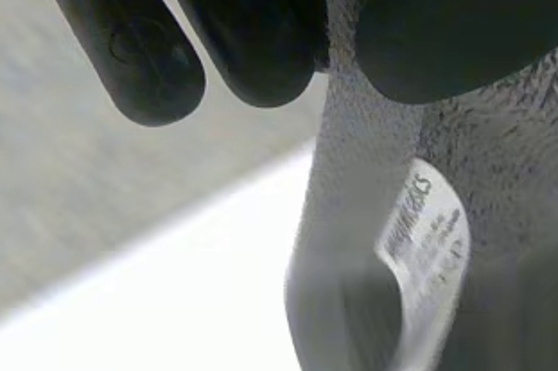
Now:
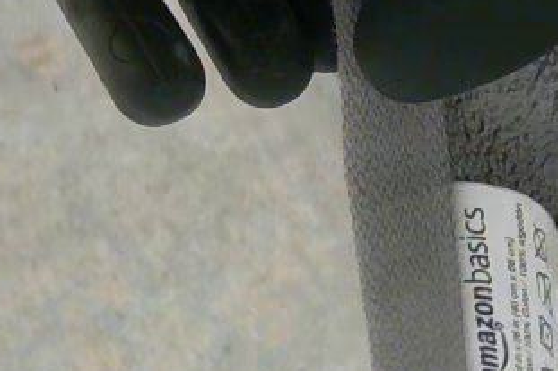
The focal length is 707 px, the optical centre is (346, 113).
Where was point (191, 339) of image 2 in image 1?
[67, 137]
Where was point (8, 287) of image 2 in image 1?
out of view
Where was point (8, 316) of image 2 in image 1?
out of view
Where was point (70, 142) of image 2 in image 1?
out of view
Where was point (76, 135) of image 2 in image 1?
out of view
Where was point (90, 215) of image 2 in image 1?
out of view
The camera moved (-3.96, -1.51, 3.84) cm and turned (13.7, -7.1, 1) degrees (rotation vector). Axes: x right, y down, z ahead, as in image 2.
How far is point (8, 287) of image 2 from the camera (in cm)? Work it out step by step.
Match in image 1: out of view, so can't triangulate
Depth by eye ≈ 58.1 cm
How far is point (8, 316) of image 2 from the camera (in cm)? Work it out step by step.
Match in image 1: out of view, so can't triangulate
Depth by eye ≈ 57.8 cm
